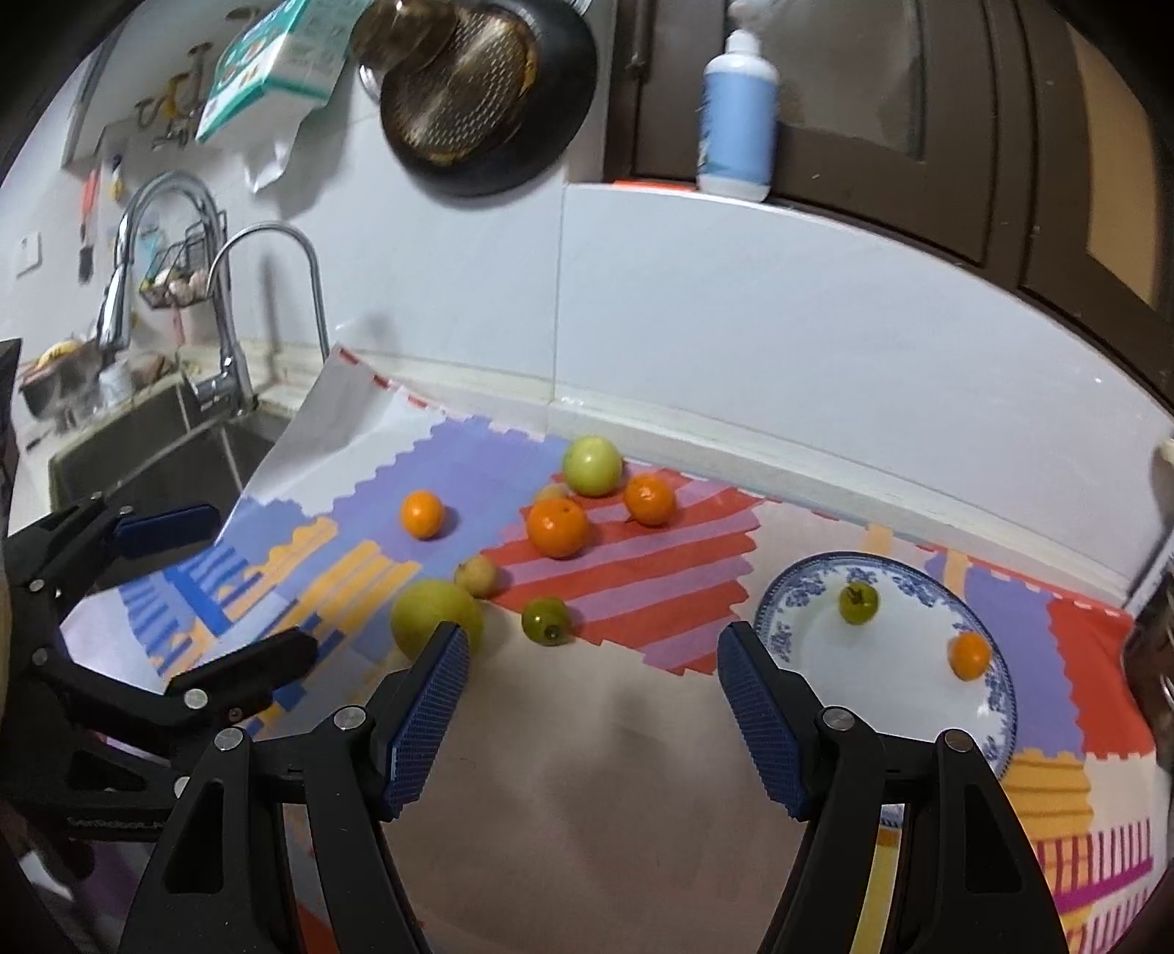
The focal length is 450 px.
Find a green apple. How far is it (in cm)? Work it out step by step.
Position in the image: (593, 465)
Edge pixels: (592, 435), (592, 497)
Apparent span = 497 - 435 = 62 px
Physical span: about 4.9 cm
Depth = focal length * physical span / apparent span = 450 * 4.9 / 62 = 35.6 cm
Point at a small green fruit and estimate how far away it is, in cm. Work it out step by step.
Position in the image: (548, 624)
Edge pixels: (547, 597), (547, 645)
Apparent span = 645 - 597 = 48 px
Physical span: about 2.6 cm
Depth = focal length * physical span / apparent span = 450 * 2.6 / 48 = 24.4 cm
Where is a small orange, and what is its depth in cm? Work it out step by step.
Position in the image: (556, 525)
Edge pixels: (527, 528), (589, 528)
Apparent span = 589 - 527 = 62 px
Physical span: about 4.1 cm
Depth = focal length * physical span / apparent span = 450 * 4.1 / 62 = 29.8 cm
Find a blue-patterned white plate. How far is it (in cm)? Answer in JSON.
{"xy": [886, 671], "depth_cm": 23.3}
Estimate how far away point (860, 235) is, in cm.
23.9
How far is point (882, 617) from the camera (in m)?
0.27
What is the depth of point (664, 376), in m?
0.37
